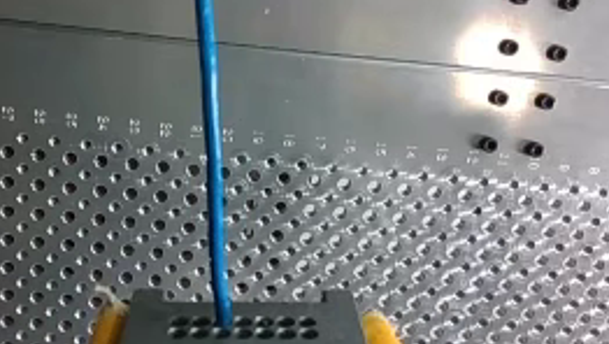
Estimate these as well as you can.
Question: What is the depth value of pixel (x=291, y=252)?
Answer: About 18.7 inches.

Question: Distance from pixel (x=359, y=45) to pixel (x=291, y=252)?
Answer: About 5.6 inches.

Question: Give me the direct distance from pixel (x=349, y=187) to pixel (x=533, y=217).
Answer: About 4.9 inches.

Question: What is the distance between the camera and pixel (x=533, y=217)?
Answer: About 19.0 inches.

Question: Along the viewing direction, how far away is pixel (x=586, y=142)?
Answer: About 18.7 inches.

